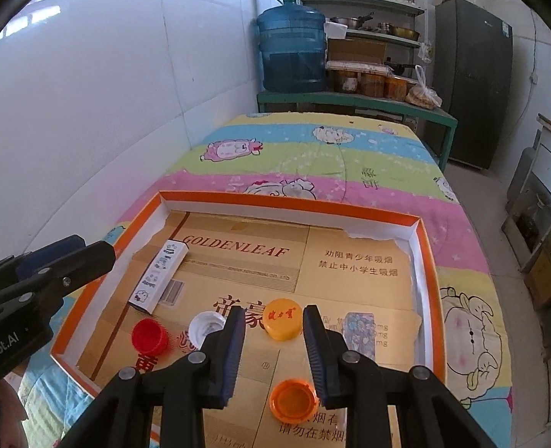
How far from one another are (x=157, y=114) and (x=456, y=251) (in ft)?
1.680

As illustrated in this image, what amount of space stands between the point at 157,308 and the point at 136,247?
0.092 m

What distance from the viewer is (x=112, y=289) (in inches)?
7.75

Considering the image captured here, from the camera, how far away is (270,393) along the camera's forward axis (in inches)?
5.03

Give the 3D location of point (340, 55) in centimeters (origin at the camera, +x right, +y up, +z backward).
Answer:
(27.0, 72.5, -78.3)

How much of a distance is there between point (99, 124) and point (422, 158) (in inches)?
21.94

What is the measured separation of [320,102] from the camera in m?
0.818

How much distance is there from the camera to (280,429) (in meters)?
0.108

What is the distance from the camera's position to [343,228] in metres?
0.237

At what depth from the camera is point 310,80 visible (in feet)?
2.641

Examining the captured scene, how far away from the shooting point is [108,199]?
28.9 centimetres

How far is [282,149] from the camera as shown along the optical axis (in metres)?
0.415

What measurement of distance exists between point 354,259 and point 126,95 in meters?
0.406

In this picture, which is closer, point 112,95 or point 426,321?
point 426,321

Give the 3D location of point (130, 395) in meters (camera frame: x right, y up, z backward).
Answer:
(-0.046, -0.052, -0.048)

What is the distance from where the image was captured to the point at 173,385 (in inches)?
2.23

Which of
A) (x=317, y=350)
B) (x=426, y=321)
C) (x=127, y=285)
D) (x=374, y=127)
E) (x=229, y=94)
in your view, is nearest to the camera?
(x=317, y=350)

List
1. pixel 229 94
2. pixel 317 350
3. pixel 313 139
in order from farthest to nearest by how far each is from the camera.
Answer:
pixel 229 94 > pixel 313 139 > pixel 317 350

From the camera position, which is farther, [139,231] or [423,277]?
[139,231]

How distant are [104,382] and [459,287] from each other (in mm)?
346

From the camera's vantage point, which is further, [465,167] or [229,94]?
[465,167]

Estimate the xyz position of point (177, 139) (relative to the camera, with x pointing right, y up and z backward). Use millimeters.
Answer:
(-202, 180, -439)

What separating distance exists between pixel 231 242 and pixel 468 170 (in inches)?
84.65
